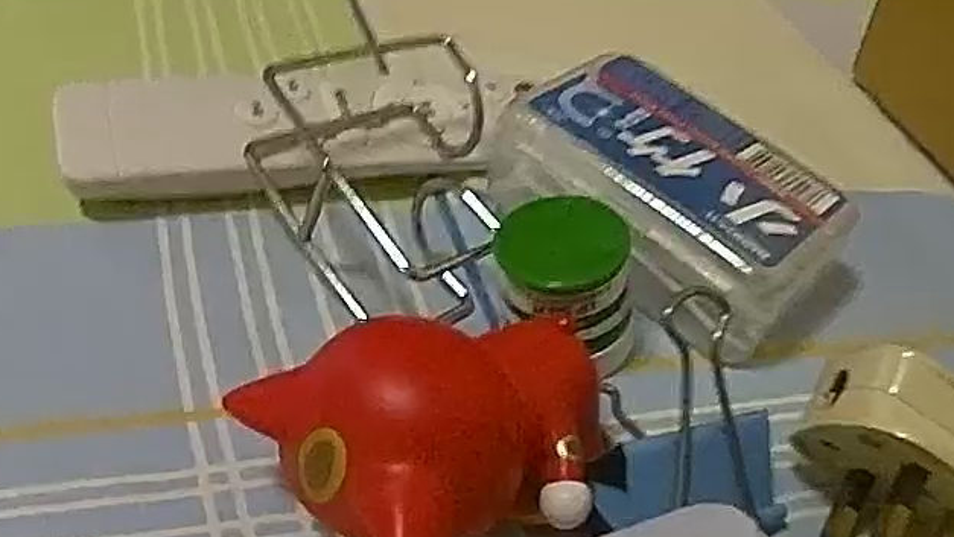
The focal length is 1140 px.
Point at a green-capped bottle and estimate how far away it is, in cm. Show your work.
Location: (562, 271)
Edges: (500, 287), (628, 283)
Size in the image = √((628 − 500)² + (287 − 283)²) = 128 px
True size ≈ 2.7 cm
Distance = focal length × true size ÷ size in the image = 1140 × 2.7 ÷ 128 = 24.0 cm
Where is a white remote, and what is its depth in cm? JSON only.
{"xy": [189, 142], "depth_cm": 26.9}
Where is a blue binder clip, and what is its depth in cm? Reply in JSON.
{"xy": [706, 461], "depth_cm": 22.7}
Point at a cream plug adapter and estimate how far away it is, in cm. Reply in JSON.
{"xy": [919, 446], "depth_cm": 21.1}
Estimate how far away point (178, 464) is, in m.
0.220
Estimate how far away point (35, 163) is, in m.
0.274
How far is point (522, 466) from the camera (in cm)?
20.7
